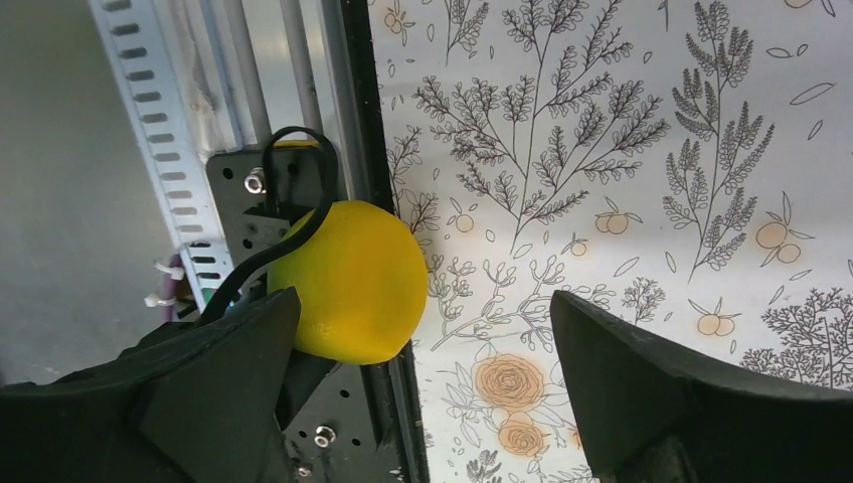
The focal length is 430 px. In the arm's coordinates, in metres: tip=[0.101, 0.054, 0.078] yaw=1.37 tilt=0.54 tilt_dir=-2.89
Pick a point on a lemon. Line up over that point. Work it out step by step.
Lemon: pixel (356, 269)
Going straight down, the gripper lands at: (462, 229)
Offset right in the image ≈ -0.032 m
Offset up in the image ≈ 0.001 m
Image right, in the arm's axes = (cos(yaw), sin(yaw)) = (cos(1.37), sin(1.37)) = (0.199, 0.980)
Image up, in the arm's axes = (-sin(yaw), cos(yaw)) = (-0.980, 0.199)
Move = offset right · image right + offset up · image up = -0.032 · (0.199, 0.980) + 0.001 · (-0.980, 0.199) = (-0.007, -0.031) m
Goal = tip + move = (0.101, 0.054) + (-0.007, -0.031) = (0.094, 0.023) m
Length of the move = √((-0.007)² + (-0.031)²) = 0.032 m
Lined up to begin with (within 0.02 m)? 0.032 ≥ 0.02, so no
